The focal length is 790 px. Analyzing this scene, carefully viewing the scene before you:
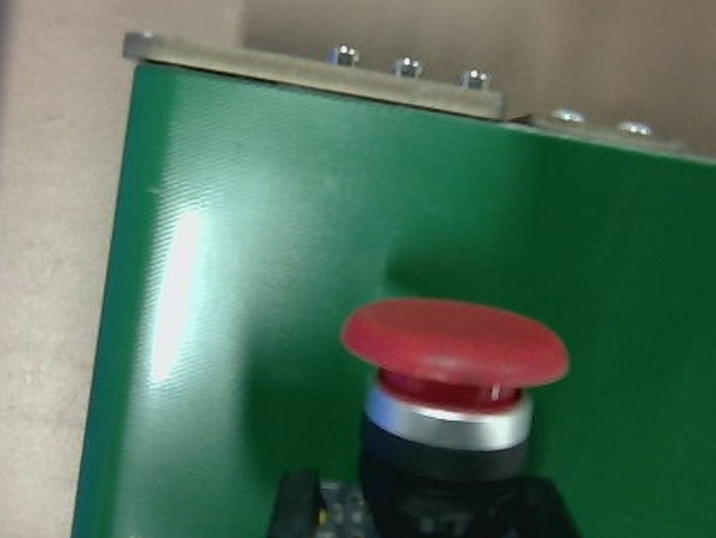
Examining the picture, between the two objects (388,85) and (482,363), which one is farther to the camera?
(388,85)

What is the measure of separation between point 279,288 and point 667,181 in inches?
3.36

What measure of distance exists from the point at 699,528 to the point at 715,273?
5.7 cm

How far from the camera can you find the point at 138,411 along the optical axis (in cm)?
17.5

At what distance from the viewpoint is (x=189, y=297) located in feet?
0.559

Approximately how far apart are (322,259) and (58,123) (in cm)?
11.0

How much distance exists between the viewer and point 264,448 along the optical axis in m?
0.175

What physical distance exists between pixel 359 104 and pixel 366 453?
7.0 cm

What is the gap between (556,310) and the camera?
6.68 inches

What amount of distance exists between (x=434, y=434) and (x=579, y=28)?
5.67 inches

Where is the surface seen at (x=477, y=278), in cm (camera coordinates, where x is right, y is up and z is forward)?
(2.6, -0.2, 16.9)

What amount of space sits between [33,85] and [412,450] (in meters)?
0.165

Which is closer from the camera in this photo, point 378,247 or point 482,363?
point 482,363

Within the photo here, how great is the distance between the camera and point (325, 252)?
6.63 inches

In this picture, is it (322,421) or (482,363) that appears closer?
(482,363)

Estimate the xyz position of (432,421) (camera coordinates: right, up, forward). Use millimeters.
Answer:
(13, -25, 133)

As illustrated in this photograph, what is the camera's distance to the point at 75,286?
0.239 m

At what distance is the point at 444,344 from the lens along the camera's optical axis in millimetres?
136

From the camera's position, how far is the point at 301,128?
164 millimetres

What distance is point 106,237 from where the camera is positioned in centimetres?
23.7

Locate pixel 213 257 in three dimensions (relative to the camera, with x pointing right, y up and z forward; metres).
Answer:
(-0.031, 0.002, 0.169)
